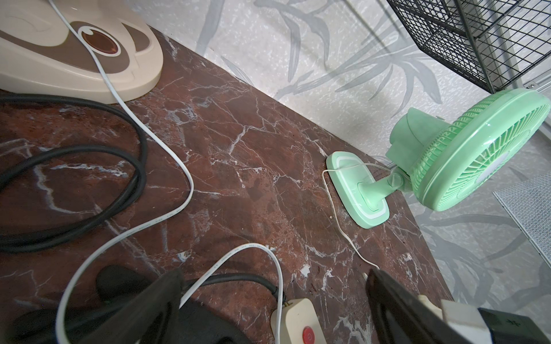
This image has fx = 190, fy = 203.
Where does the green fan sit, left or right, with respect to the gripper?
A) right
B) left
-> A)
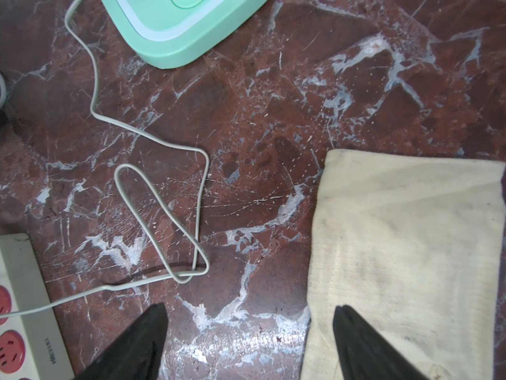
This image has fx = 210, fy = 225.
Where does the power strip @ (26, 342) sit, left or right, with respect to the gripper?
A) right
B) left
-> B)
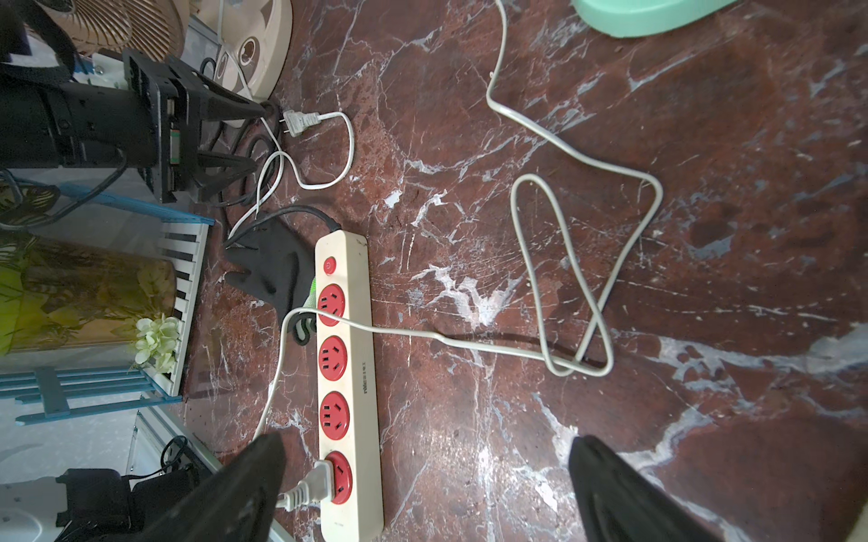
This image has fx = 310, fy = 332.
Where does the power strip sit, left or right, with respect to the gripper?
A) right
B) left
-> B)
